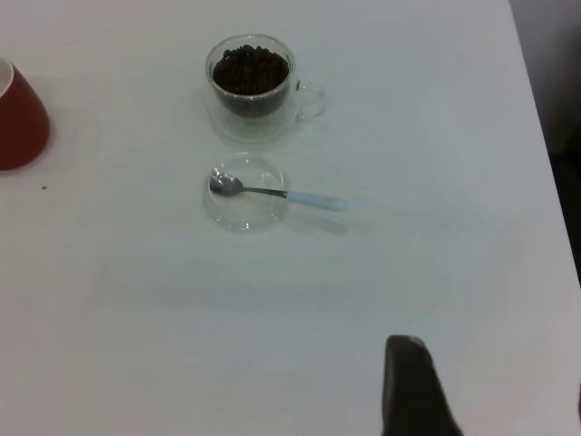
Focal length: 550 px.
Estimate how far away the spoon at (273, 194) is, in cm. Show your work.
Real size ~ 13.2 cm
Edge pixels: (210, 180), (339, 210)
Size in the image = sqrt((339 - 210)**2 + (210 - 180)**2) = 132 px
Distance = focal length * real size / size in the image = 550 * 13.2 / 132 = 55.0 cm
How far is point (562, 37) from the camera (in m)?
0.890
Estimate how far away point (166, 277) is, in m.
0.505
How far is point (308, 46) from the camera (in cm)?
65.0
